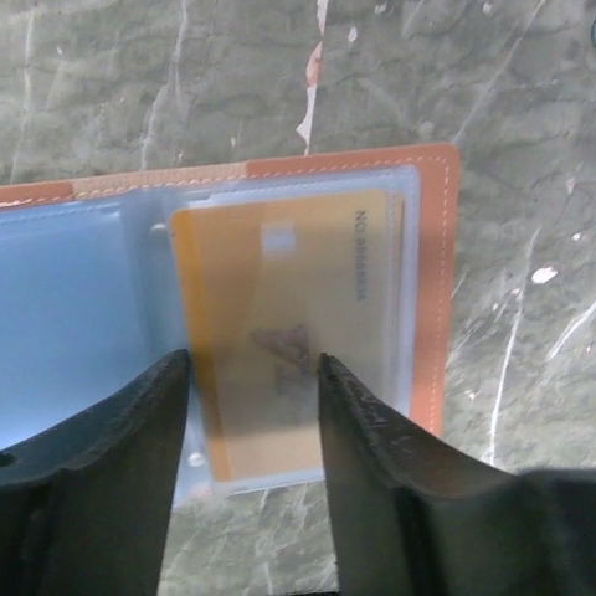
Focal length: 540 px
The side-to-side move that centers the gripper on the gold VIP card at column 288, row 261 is 0.010 meters right.
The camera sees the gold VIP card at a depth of 0.139 meters.
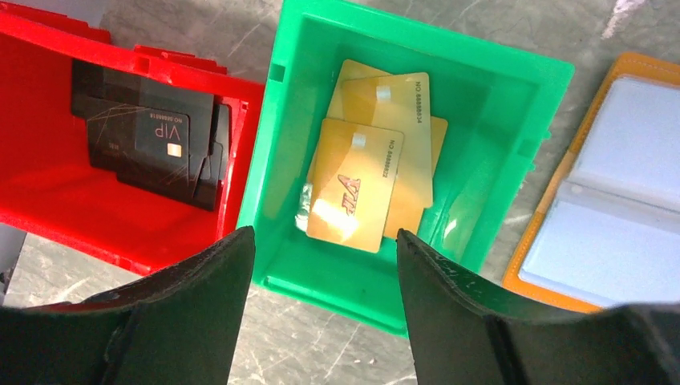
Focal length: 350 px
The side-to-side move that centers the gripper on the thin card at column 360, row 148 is 0.019 meters right.
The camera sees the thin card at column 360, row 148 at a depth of 0.227 meters.
